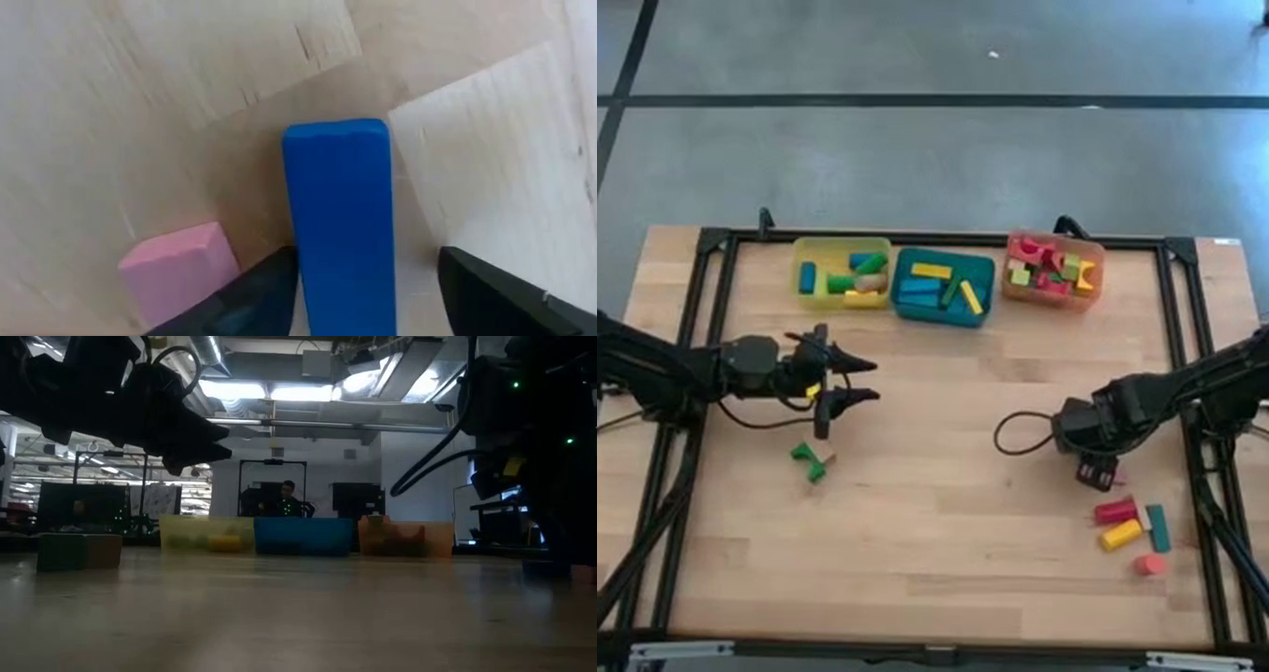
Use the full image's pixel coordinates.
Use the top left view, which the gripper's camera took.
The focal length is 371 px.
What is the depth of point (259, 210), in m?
0.094
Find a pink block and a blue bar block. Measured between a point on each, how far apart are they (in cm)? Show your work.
Pink block: pixel (177, 273), depth ≈ 9.2 cm
Blue bar block: pixel (338, 238), depth ≈ 8.6 cm
Gap across the image ≈ 4.1 cm
Depth gap = 9.2 - 8.6 = 0.6 cm
Distance = sqrt(gap across the image^2 + depth gap^2) = sqrt(4.1^2 + 0.6^2) = 4.1 cm
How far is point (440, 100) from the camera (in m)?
0.085
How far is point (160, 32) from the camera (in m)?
0.077
